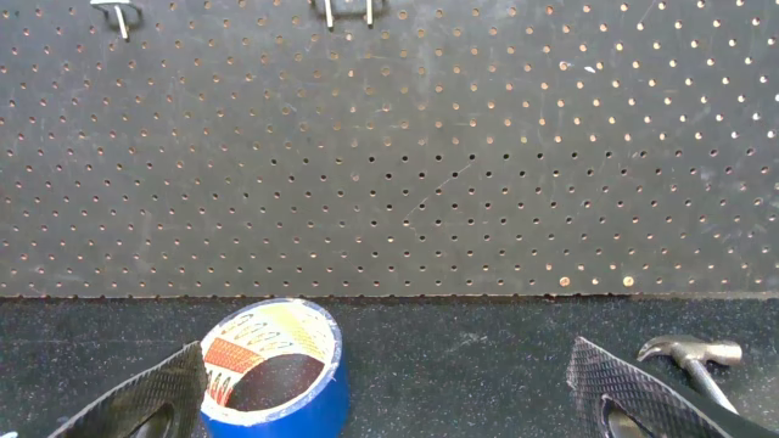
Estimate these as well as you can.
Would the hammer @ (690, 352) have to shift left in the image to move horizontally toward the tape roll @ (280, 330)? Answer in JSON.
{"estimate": "yes"}
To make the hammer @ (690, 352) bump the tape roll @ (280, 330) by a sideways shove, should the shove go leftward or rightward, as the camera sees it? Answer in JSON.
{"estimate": "leftward"}
